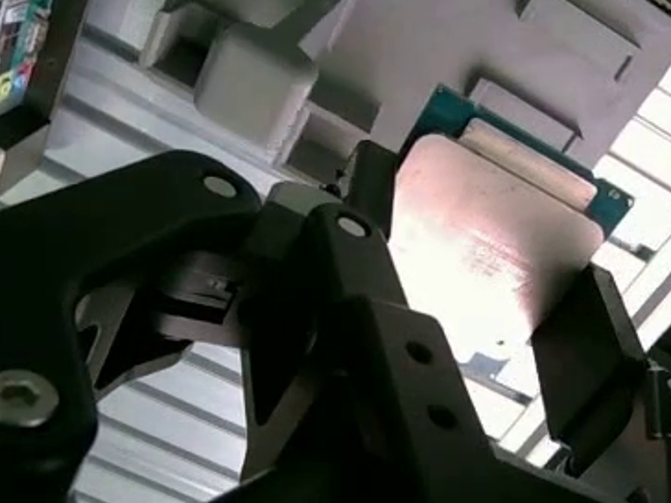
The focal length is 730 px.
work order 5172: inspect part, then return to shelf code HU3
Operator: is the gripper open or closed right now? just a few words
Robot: open, fingers apart
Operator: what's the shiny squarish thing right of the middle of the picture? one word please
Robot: cpu
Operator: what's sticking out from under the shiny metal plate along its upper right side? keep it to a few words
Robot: a teal circuit board
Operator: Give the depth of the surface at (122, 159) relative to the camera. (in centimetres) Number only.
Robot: 40.6
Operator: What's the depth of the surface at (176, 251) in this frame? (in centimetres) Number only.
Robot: 10.1
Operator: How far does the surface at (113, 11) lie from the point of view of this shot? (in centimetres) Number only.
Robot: 36.8
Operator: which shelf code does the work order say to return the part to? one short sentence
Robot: the part goes back to shelf code HU3.
